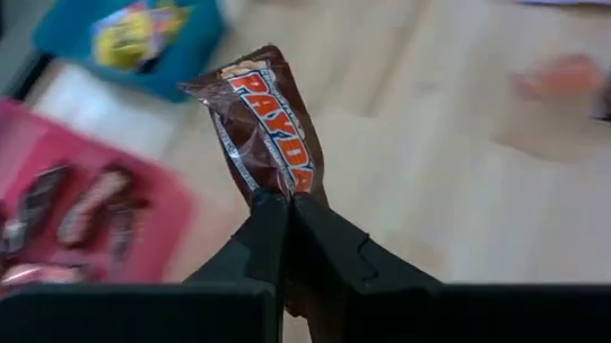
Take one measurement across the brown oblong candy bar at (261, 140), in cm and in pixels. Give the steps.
Real size ~ 2.9 cm
Edges: (226, 157), (309, 119)
Size in pixels = sqrt((309 - 226)**2 + (157 - 119)**2) = 91 px
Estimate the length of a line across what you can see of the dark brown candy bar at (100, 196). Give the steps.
Real size ~ 8.9 cm
Edges: (63, 244), (122, 168)
Size in pixels = sqrt((122 - 63)**2 + (244 - 168)**2) = 96 px
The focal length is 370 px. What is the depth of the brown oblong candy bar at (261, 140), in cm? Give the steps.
Distance = focal length * real size / size in pixels = 370 * 2.9 / 91 = 11.8 cm
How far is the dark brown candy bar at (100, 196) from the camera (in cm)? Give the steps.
Distance = focal length * real size / size in pixels = 370 * 8.9 / 96 = 34.3 cm
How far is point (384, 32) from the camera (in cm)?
33.3
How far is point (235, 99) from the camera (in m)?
0.119
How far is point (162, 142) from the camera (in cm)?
36.7
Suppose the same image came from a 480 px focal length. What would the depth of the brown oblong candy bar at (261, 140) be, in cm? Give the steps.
Distance = focal length * real size / size in pixels = 480 * 2.9 / 91 = 15.3 cm
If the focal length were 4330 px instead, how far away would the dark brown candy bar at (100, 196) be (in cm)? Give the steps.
Distance = focal length * real size / size in pixels = 4330 * 8.9 / 96 = 401.4 cm
